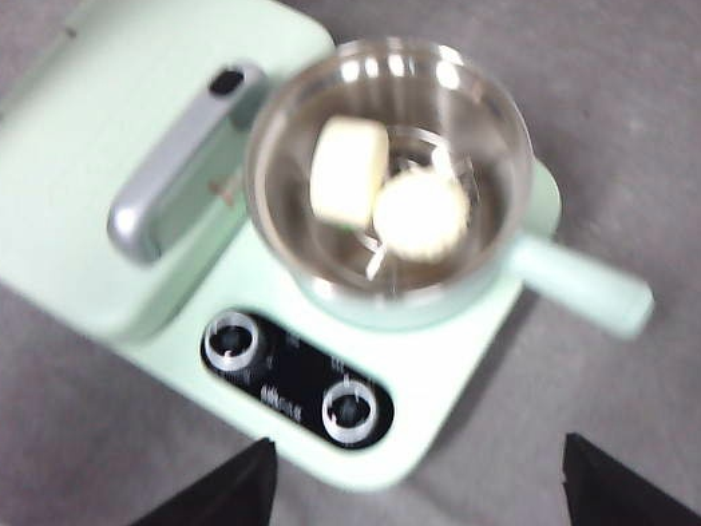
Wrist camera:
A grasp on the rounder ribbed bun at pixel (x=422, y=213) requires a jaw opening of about 5.4 cm.
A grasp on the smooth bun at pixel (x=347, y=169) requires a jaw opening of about 4.1 cm.
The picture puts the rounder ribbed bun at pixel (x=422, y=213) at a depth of 33.2 cm.
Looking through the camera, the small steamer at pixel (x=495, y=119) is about 31.4 cm away.
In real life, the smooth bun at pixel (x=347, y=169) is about 6.1 cm long.
